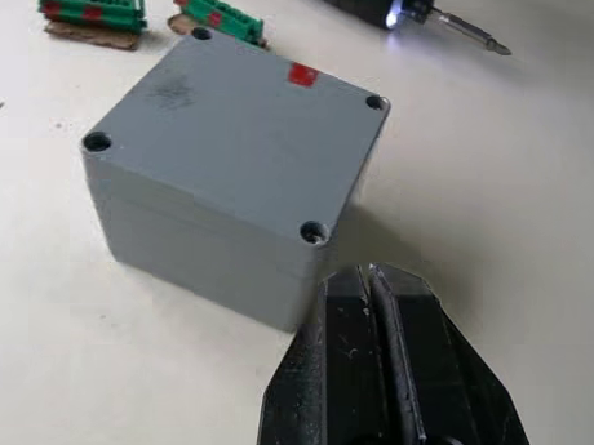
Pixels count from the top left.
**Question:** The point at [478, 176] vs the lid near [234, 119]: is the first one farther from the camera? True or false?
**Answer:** True

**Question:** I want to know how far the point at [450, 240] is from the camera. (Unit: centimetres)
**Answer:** Approximately 21.9 centimetres

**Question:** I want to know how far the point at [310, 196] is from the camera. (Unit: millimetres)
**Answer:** Approximately 145 millimetres

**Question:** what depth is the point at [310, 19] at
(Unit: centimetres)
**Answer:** Approximately 29.6 centimetres

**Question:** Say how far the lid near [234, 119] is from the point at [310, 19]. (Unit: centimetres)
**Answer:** Approximately 16.3 centimetres

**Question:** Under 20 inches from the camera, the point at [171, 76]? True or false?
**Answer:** True

